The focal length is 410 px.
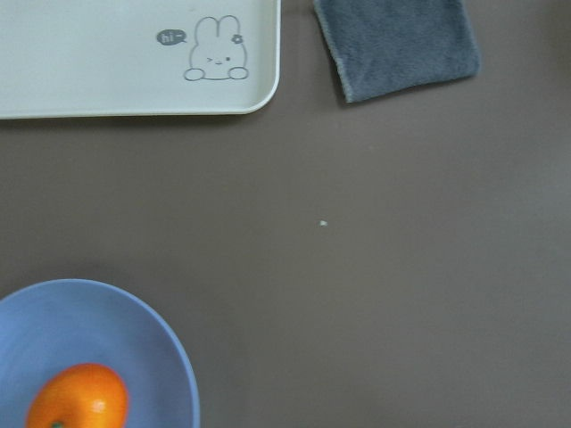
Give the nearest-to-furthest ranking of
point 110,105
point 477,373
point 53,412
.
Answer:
point 53,412
point 477,373
point 110,105

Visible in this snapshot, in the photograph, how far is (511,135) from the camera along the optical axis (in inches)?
14.18

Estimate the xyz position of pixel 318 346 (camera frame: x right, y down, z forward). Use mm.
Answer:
(27, 114, 352)

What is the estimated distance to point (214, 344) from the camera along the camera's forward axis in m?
0.36

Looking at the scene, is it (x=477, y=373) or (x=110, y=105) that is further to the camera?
(x=110, y=105)

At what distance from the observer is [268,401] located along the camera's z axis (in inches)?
13.80

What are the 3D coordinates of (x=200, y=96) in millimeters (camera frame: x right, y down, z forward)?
(-80, -107, 380)

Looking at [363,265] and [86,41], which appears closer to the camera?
[363,265]

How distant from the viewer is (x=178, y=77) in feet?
1.26

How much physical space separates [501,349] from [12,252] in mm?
441

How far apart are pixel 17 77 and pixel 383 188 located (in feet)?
1.19

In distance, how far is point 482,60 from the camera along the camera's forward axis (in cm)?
36.9

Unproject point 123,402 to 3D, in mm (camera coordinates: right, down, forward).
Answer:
(-133, 155, 336)

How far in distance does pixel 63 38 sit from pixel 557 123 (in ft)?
1.51

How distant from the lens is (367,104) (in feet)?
1.22

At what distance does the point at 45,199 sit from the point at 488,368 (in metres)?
0.42

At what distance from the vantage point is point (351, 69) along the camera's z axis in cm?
36.1

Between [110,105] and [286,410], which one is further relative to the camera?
[110,105]

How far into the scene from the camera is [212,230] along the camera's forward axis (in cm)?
37.0

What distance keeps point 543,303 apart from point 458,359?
8.5 centimetres

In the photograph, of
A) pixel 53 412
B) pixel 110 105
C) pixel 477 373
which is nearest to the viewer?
pixel 53 412

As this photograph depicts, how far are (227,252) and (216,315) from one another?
0.06 m

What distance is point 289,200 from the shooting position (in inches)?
14.47
